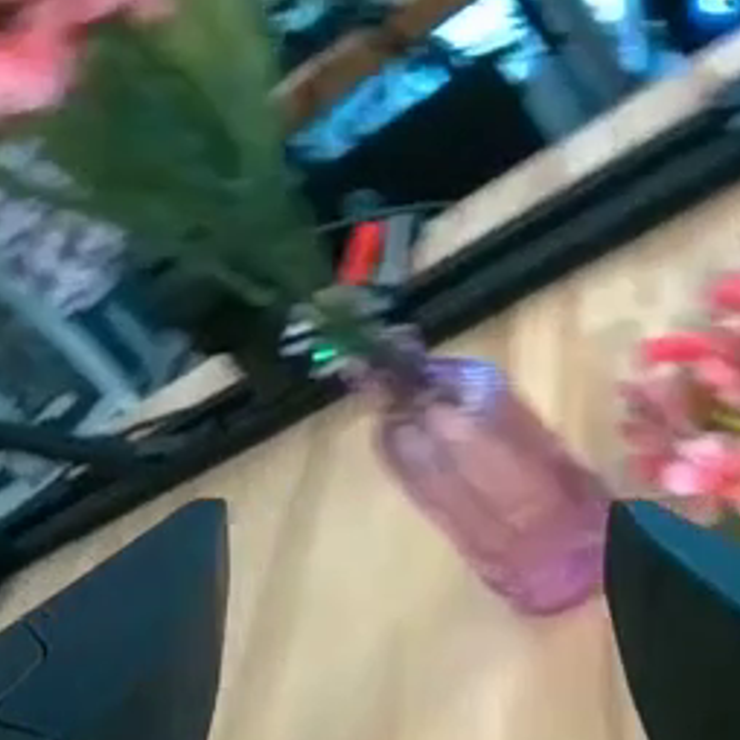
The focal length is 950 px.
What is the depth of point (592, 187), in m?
0.583
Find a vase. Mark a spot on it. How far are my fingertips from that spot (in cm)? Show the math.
Where the fingertips would meet: pixel (442, 548), depth ≈ 10.9 cm
Vase: pixel (476, 455), depth ≈ 35.7 cm
Forward = object depth - fingertip depth = 35.7 - 10.9 = 24.8 cm
Right of the fingertips ≈ 3.7 cm
Down from the fingertips ≈ 0.8 cm
Distance = sqrt(forward^2 + right^2 + down^2) = sqrt(24.8^2 + 3.7^2 + 0.8^2) = 25.1 cm
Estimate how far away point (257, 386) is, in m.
0.675
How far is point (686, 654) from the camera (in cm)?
8.6
